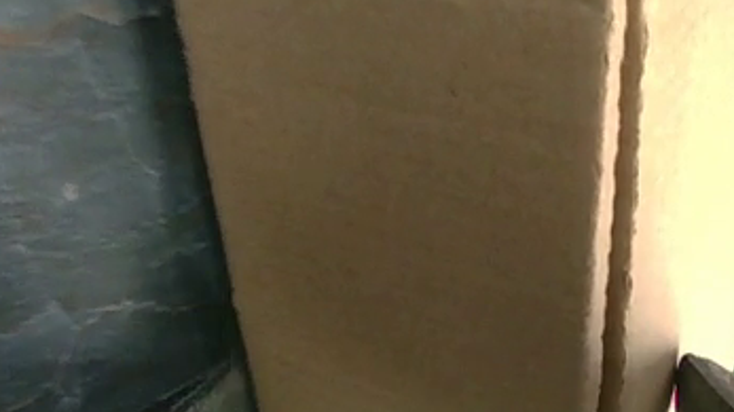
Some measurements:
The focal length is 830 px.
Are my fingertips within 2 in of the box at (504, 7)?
No
